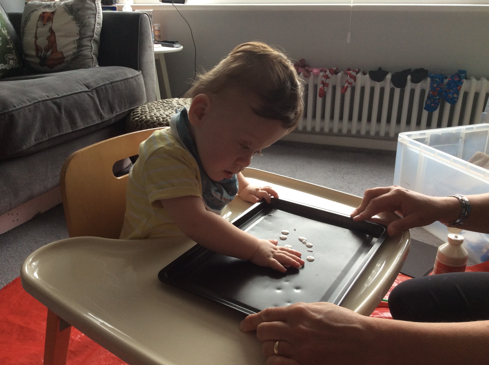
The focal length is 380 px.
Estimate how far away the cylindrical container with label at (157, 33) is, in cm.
262.7
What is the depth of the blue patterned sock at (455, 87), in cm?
207.8
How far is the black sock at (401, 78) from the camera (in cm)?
217.0
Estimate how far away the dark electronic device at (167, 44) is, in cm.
245.7
